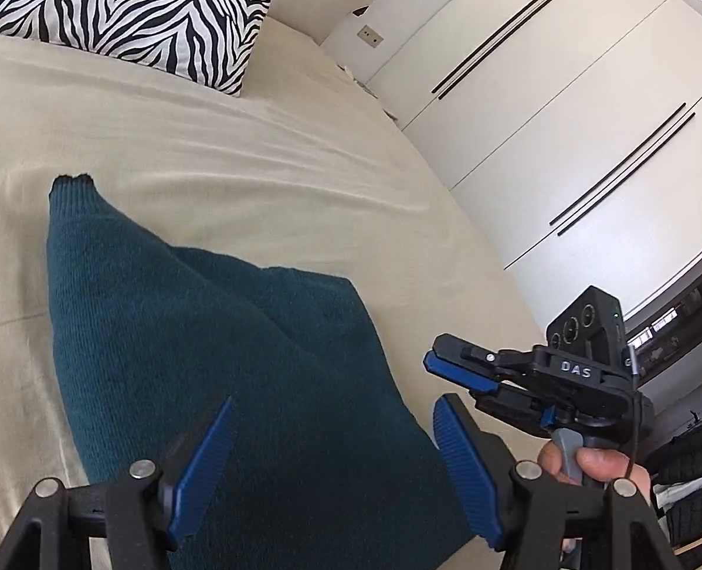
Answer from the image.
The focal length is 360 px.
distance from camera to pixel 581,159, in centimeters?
138.4 cm

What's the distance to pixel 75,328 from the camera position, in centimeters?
13.3 cm

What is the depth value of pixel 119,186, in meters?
0.256 m

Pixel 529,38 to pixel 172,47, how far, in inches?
75.7 in

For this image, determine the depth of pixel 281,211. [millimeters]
388 mm

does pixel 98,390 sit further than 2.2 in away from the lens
yes

